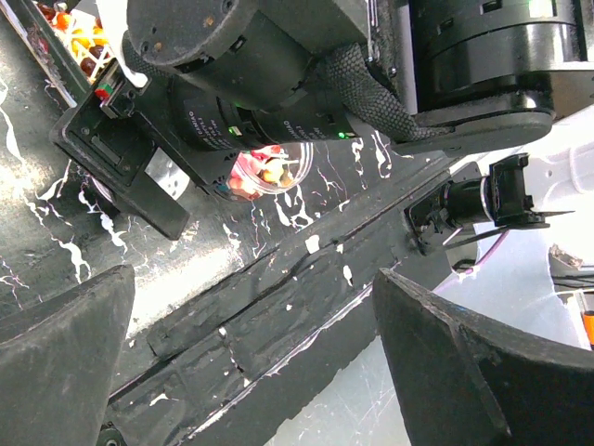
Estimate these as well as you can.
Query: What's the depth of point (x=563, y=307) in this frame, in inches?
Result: Approx. 31.7 in.
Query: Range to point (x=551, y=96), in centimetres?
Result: Approx. 14.7 cm.
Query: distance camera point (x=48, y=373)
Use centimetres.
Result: Approx. 8.5 cm.
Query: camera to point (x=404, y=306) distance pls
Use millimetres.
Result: Approx. 122 mm.
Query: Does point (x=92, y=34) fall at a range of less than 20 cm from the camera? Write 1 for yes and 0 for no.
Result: 0
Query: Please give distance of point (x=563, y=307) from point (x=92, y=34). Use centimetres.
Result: Approx. 89.0 cm.
